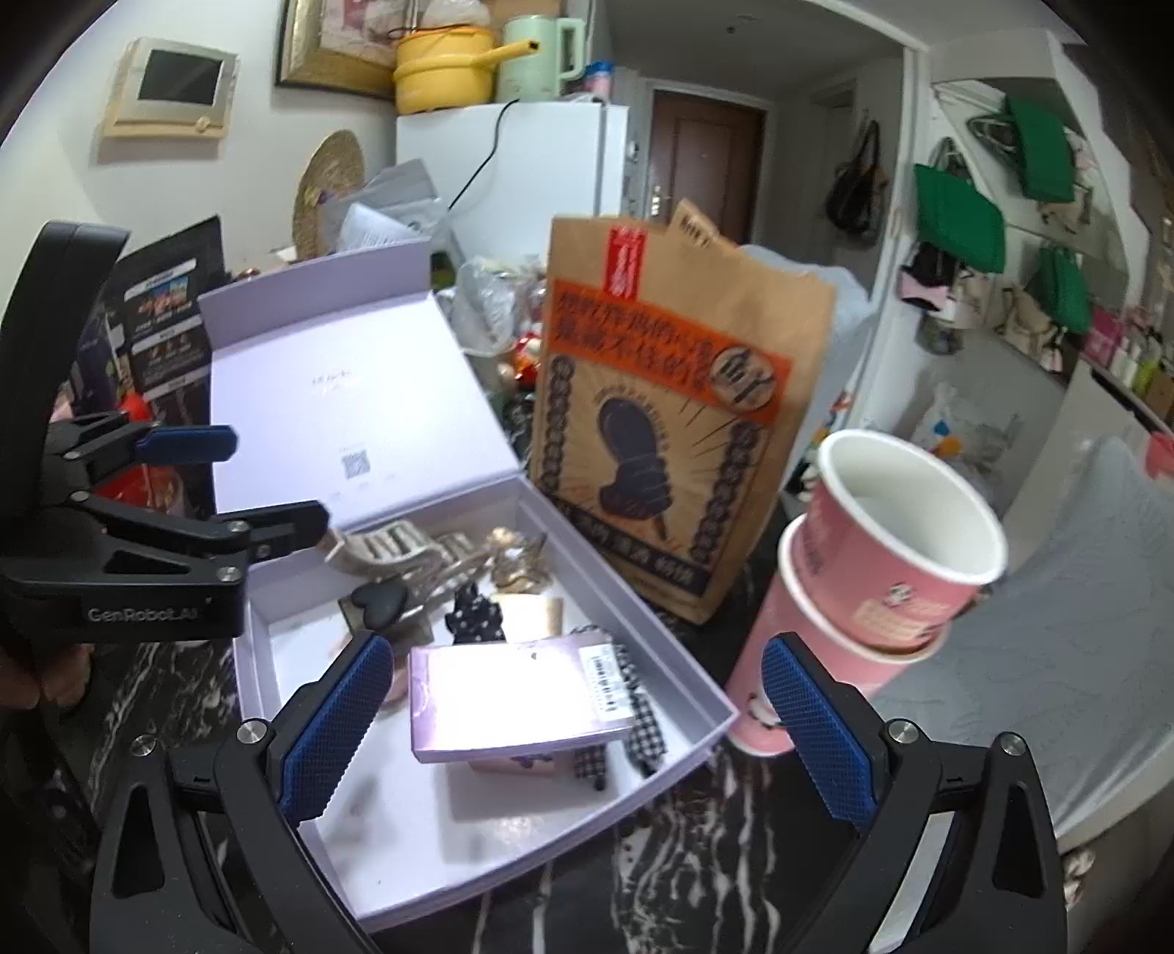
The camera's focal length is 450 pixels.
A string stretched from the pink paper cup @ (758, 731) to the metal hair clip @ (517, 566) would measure 185 millimetres.
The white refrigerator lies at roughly 740 millimetres from the camera.
